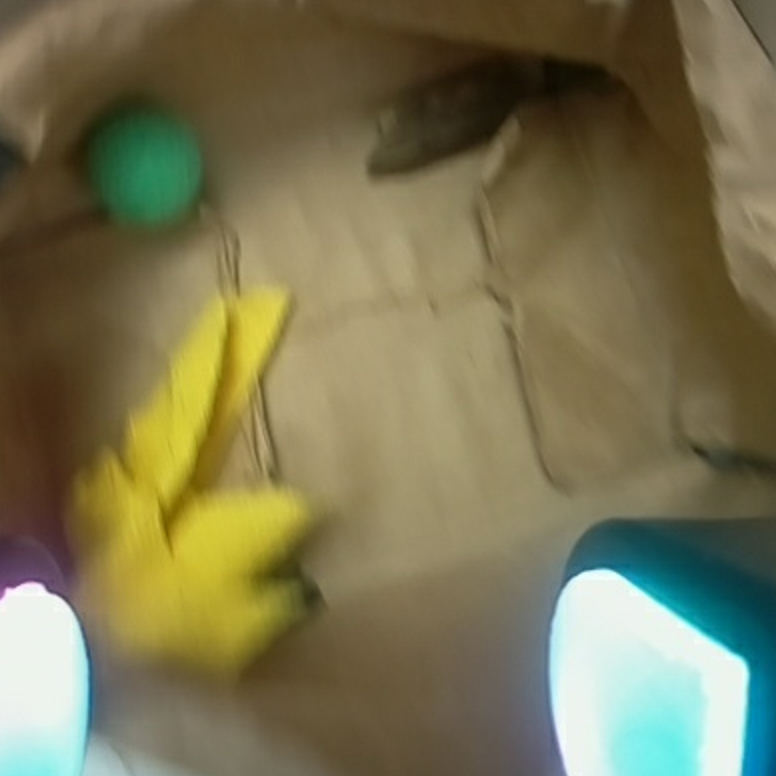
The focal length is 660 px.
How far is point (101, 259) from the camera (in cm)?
25.4
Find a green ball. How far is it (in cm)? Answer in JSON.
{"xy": [147, 155], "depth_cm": 21.3}
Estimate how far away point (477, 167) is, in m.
0.26
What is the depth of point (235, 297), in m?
0.25
